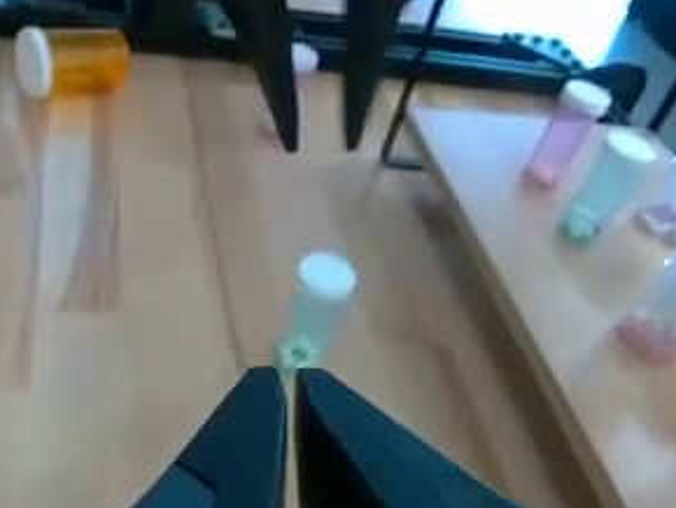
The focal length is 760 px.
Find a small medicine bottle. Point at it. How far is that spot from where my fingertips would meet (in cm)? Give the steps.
Where the fingertips would meet: at (303, 414), depth ~ 10.9 cm
Small medicine bottle: at (586, 101), depth ~ 43.5 cm
Ahead = object depth - fingertip depth = 43.5 - 10.9 = 32.6 cm
Right of the fingertips ~ 19.5 cm
Down from the fingertips ~ -12.4 cm
Total distance = sqrt(ahead**2 + right**2 + down**2) = sqrt(32.6**2 + 19.5**2 + (-12.4)**2) = 40.0 cm
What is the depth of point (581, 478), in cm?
36.3
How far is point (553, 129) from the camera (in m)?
0.451
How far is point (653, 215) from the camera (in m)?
0.452
